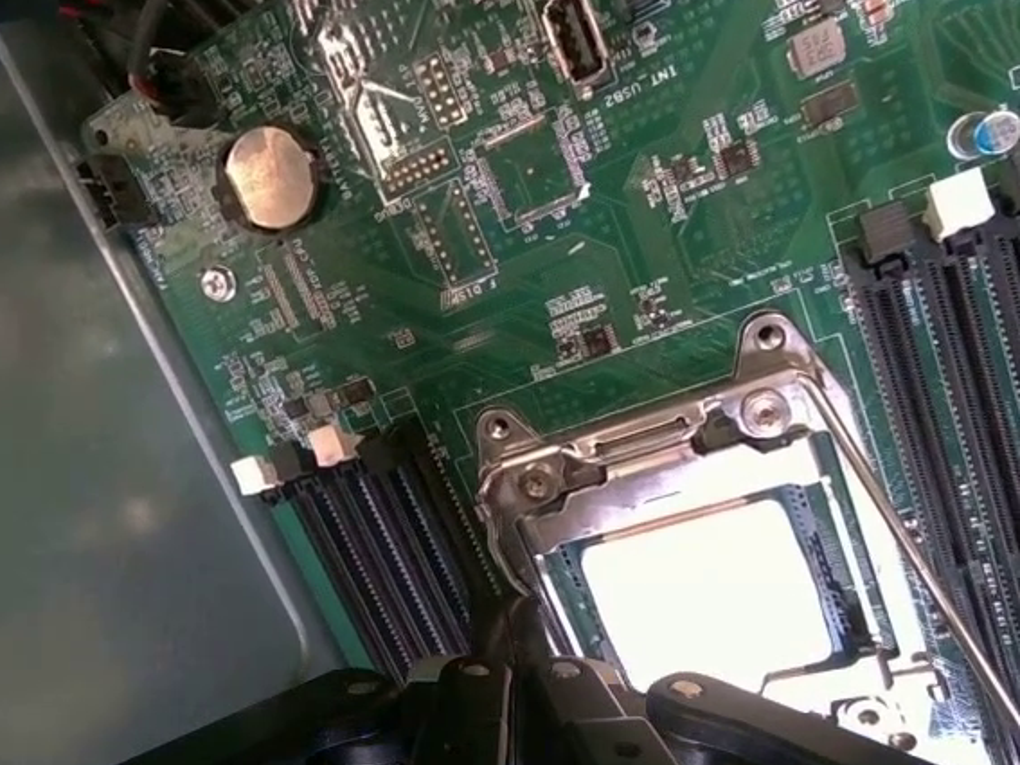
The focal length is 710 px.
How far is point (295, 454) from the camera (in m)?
0.146
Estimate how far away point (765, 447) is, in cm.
13.3
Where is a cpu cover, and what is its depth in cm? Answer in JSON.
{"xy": [625, 463], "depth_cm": 14.1}
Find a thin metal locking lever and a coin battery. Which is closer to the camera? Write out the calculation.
Thin metal locking lever: at (902, 539), depth ≈ 12.2 cm
Coin battery: at (267, 175), depth ≈ 14.2 cm
Compare the depths: 12.2 < 14.2
Closer: thin metal locking lever
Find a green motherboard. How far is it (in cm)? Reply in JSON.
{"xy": [625, 251], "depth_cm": 13.4}
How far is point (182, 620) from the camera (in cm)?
14.3
